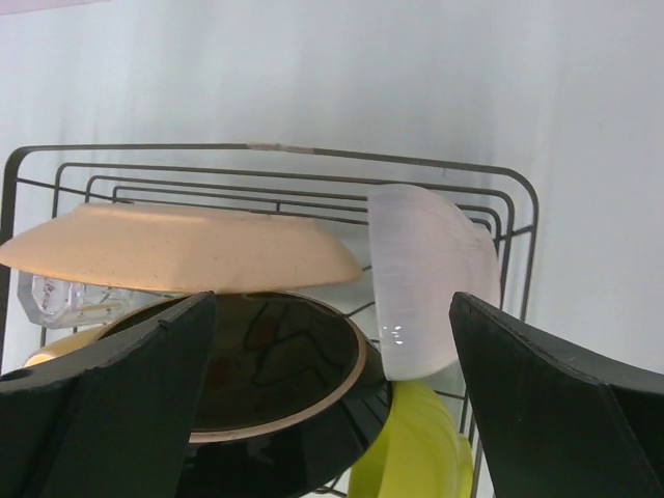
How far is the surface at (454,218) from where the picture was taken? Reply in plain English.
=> The estimated depth of the surface at (454,218) from the camera is 22.0 cm.
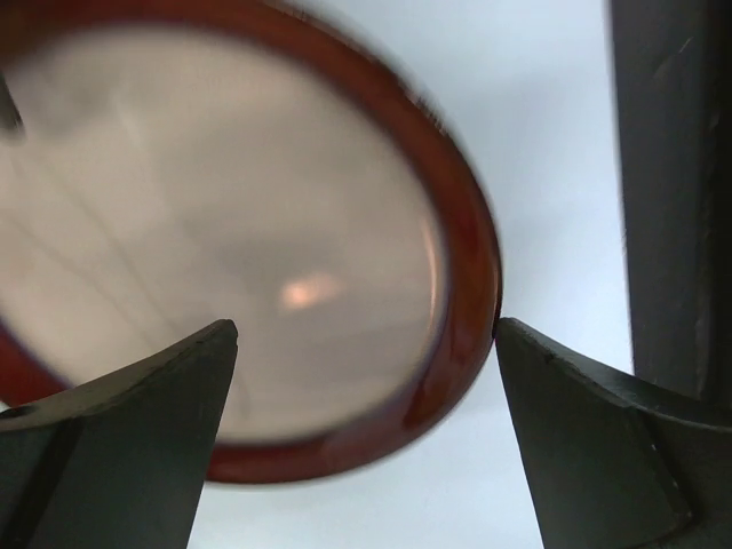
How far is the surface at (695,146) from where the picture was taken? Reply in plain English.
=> The estimated depth of the surface at (695,146) from the camera is 13.7 cm.
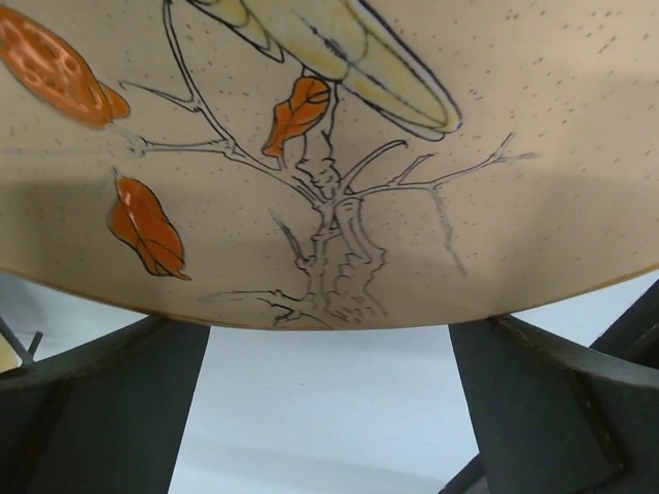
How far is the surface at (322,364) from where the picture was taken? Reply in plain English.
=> The estimated depth of the surface at (322,364) from the camera is 18.6 cm.
